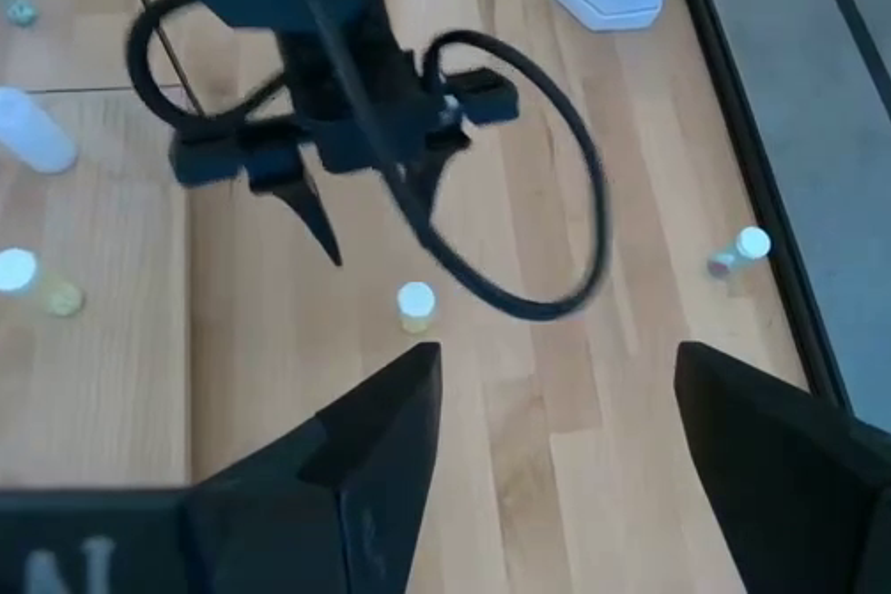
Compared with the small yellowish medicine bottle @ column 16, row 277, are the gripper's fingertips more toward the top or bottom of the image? bottom
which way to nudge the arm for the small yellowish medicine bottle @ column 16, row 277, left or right left
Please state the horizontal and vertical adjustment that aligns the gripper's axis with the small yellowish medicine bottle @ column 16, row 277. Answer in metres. left 0.293 m, down 0.064 m
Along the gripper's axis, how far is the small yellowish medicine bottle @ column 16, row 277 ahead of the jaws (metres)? approximately 0.212 m
